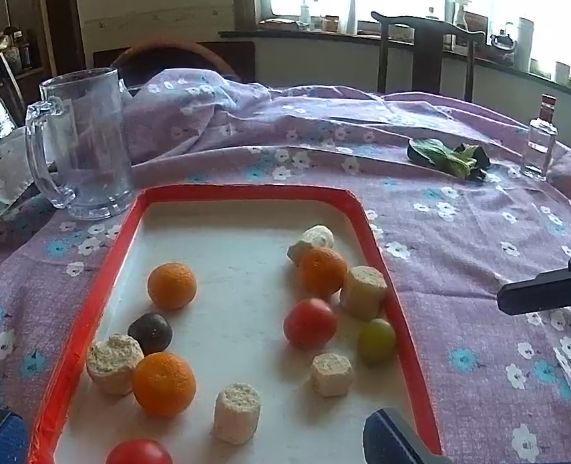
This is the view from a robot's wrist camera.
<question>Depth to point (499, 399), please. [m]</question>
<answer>0.235 metres.</answer>
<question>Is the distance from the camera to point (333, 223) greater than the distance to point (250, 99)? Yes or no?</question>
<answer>No.</answer>
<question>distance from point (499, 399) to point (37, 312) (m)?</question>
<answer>Somewhere around 0.348 metres.</answer>
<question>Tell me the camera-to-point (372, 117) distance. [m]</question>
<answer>Roughly 0.760 metres from the viewpoint.</answer>
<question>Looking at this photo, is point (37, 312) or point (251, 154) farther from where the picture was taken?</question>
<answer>My answer is point (251, 154).</answer>
